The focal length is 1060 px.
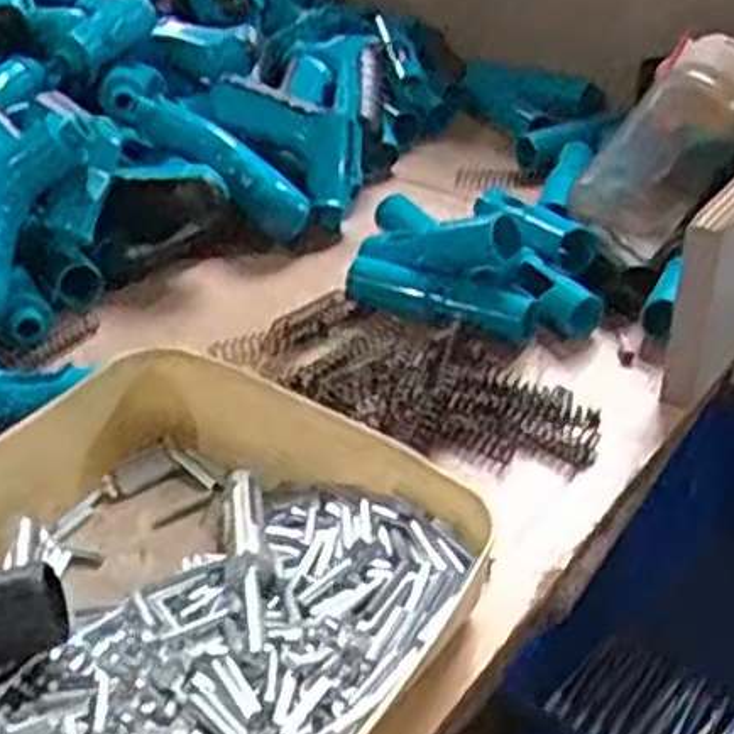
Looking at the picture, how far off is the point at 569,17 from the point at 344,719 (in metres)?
0.92

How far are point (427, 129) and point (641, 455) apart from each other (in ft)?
1.44

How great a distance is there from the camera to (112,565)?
0.48 m

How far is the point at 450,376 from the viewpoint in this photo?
559mm

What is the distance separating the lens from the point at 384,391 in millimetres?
565

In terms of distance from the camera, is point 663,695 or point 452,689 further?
point 663,695

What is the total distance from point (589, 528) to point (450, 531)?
87 mm

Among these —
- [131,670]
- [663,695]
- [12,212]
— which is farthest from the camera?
[663,695]

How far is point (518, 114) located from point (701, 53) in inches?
8.14

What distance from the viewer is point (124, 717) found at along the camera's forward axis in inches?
14.67

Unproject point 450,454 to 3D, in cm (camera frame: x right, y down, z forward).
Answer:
(4.3, 4.5, 54.5)

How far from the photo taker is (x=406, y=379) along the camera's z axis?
550mm

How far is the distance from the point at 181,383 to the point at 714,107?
1.338 ft

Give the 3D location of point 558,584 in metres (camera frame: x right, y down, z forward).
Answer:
(0.086, 0.097, 0.470)

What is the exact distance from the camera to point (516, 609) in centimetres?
45.6

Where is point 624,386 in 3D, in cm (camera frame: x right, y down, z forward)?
(14.4, 1.1, 58.8)

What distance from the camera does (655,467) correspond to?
55.0cm

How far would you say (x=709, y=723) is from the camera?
0.73 m

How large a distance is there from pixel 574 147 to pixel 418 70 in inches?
6.53

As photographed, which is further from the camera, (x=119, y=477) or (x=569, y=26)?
(x=569, y=26)

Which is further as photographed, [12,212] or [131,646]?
[12,212]

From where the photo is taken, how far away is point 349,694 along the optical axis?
0.38m

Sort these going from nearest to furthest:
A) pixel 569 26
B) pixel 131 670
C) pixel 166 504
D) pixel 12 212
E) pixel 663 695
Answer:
pixel 131 670 → pixel 166 504 → pixel 12 212 → pixel 663 695 → pixel 569 26
